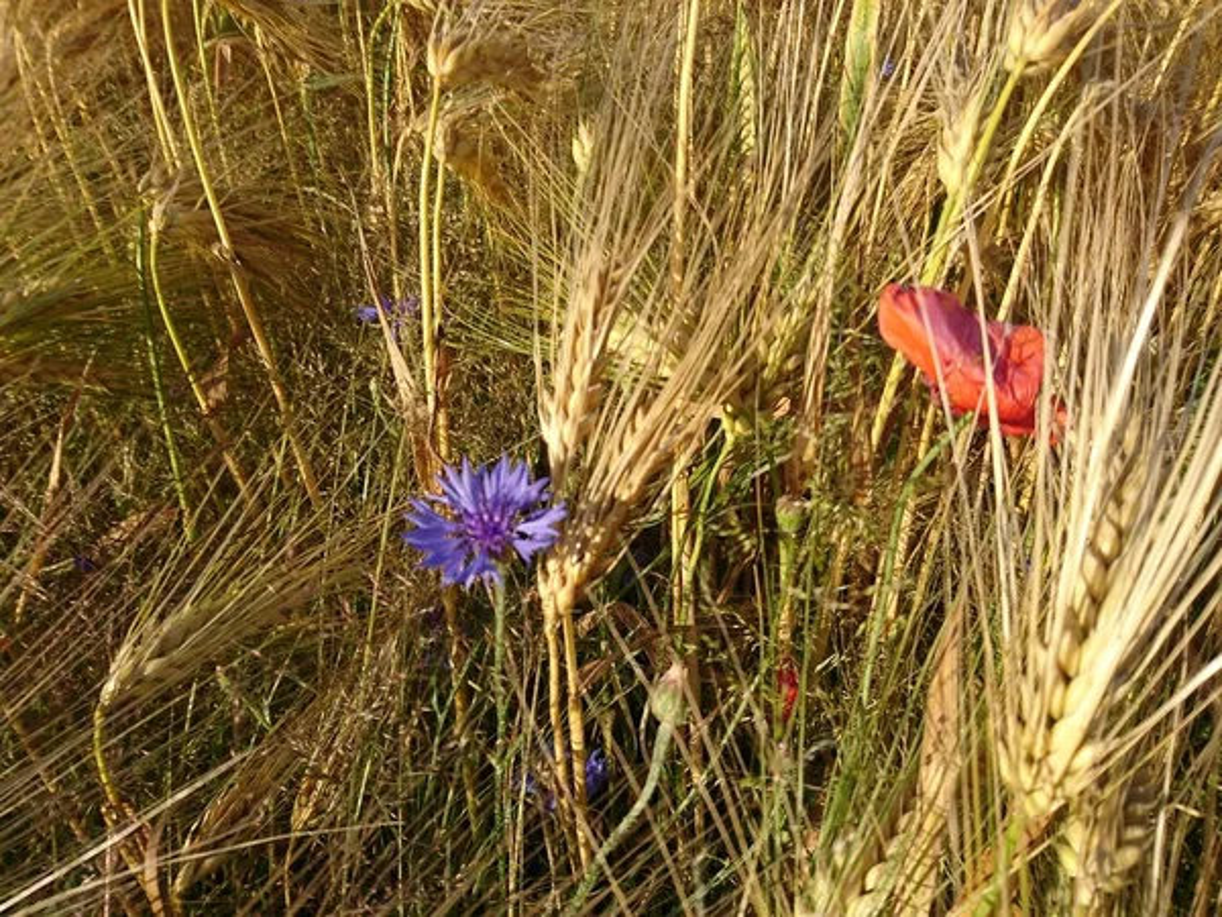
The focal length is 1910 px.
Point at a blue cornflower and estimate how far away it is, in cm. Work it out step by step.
Position in the image: (483, 520)
Endpoints: (412, 545), (563, 504)
Size in the image = √((563 - 412)² + (545 - 504)²) = 156 px
Real size ≈ 3.9 cm
Distance from the camera = focal length × real size / size in the image = 1910 × 3.9 / 156 = 47.8 cm
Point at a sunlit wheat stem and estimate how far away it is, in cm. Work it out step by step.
Position in the image: (948, 233)
Endpoints: (870, 441), (1013, 70)
Size in the image = √((1013 - 870)² + (441 - 70)²) = 398 px
Real size ≈ 11.3 cm
Distance from the camera = focal length × real size / size in the image = 1910 × 11.3 / 398 = 54.2 cm
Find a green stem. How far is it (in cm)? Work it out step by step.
Position in the image: (161, 390)
Endpoints: (141, 210), (190, 541)
Size in the image = √((190 - 141)² + (541 - 210)²) = 335 px
Real size ≈ 10.9 cm
Distance from the camera = focal length × real size / size in the image = 1910 × 10.9 / 335 = 62.1 cm
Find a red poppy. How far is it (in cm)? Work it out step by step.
Position in the image: (966, 353)
Endpoints: (880, 296), (1064, 420)
Size in the image = √((1064 - 880)² + (420 - 296)²) = 222 px
Real size ≈ 5.7 cm
Distance from the camera = focal length × real size / size in the image = 1910 × 5.7 / 222 = 49.0 cm
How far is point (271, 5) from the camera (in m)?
0.68
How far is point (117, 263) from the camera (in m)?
0.63
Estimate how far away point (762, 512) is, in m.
0.64
